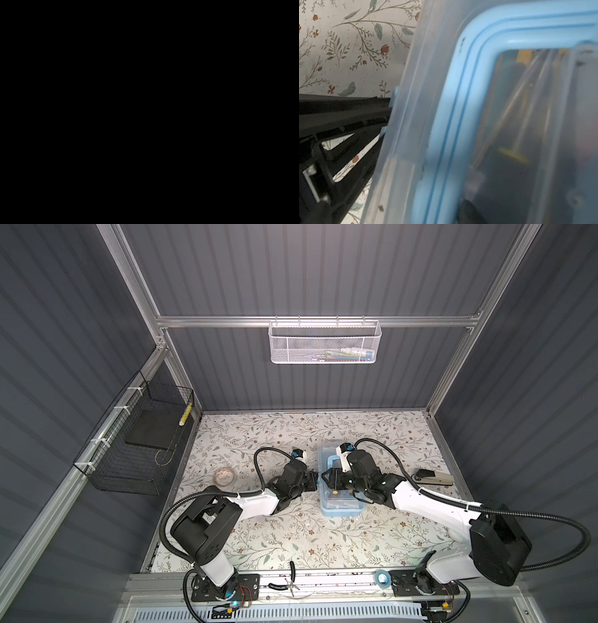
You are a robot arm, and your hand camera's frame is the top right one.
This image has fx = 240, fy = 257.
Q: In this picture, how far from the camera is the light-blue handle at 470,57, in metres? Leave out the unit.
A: 0.092
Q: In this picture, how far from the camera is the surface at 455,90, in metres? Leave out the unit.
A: 0.092
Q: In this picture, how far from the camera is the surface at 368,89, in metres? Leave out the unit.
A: 0.264
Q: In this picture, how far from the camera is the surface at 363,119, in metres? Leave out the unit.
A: 0.137
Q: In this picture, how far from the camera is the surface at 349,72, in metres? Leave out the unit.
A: 0.275
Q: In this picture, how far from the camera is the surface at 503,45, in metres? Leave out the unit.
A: 0.092
